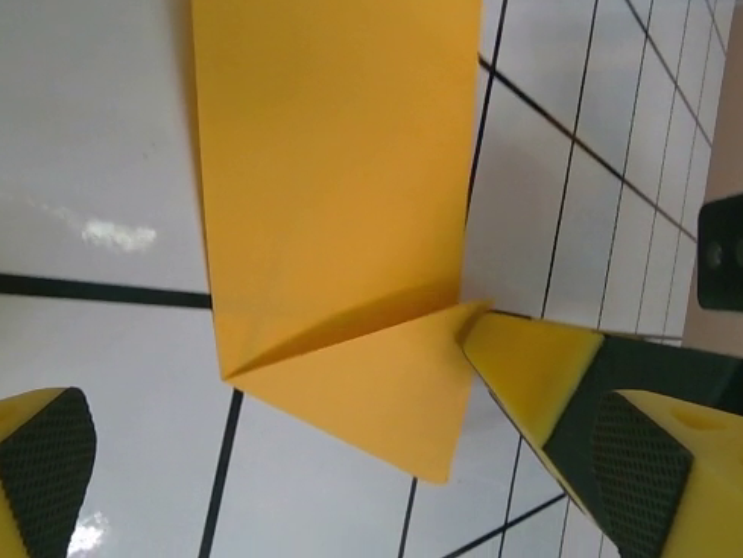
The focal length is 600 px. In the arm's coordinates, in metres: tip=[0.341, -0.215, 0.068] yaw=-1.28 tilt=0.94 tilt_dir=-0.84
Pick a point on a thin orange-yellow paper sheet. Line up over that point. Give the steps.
Thin orange-yellow paper sheet: pixel (335, 79)
Going straight down, the gripper lands at: (137, 337)
Error right in the image ~ 0.054 m
Error up in the image ~ 0.058 m
Image right, in the arm's axes = (cos(yaw), sin(yaw)) = (cos(-1.28), sin(-1.28)) = (0.287, -0.958)
Image up, in the arm's axes = (-sin(yaw), cos(yaw)) = (0.958, 0.287)
Move = error right * image right + error up * image up = 0.054 * (0.287, -0.958) + 0.058 * (0.958, 0.287) = (0.071, -0.035) m
Target = tip + move = (0.341, -0.215) + (0.071, -0.035) = (0.412, -0.250) m
Length of the move = sqrt(0.071**2 + (-0.035)**2) = 0.079 m
Lined up to begin with (within 0.02 m)? 0.079 >= 0.02, so no
